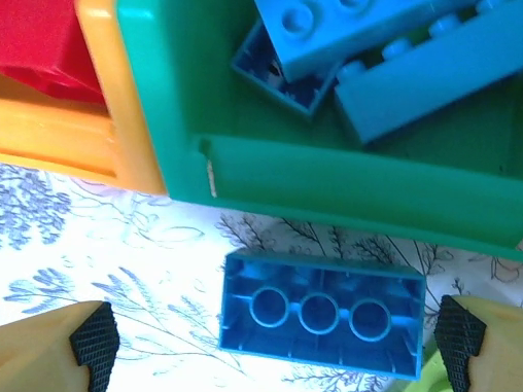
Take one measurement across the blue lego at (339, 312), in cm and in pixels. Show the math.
True span ≈ 6.2 cm
Endpoints: (222, 294), (423, 326)
Span in the image = √((423 - 222)² + (326 - 294)²) = 204 px
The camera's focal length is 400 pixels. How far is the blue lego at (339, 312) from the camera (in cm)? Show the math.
Depth = focal length × true span / span in the image = 400 × 6.2 / 204 = 12.2 cm
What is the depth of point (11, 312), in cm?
16.8
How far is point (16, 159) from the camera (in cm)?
13.8
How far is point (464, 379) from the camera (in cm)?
8.3
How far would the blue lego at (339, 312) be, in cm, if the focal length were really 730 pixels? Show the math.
Depth = focal length × true span / span in the image = 730 × 6.2 / 204 = 22.2 cm
